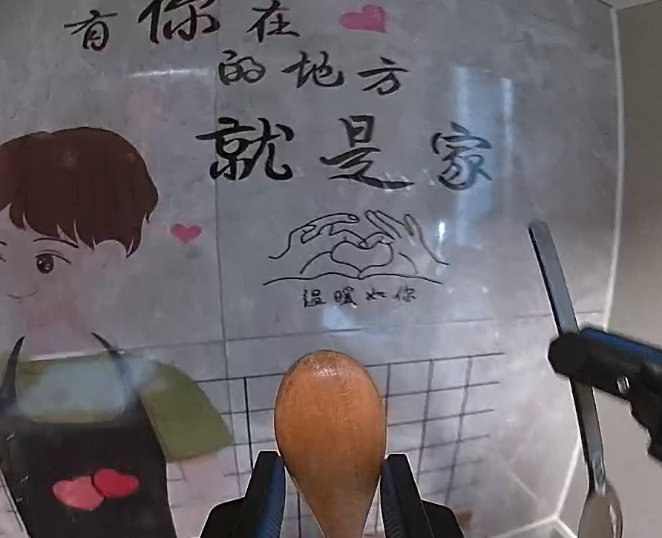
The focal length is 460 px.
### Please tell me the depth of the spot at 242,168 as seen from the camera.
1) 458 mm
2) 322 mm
2

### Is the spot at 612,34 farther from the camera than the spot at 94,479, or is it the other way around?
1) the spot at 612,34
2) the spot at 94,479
1

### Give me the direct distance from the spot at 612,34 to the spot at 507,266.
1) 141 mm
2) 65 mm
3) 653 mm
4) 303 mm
4

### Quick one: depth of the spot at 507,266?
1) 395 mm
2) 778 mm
1

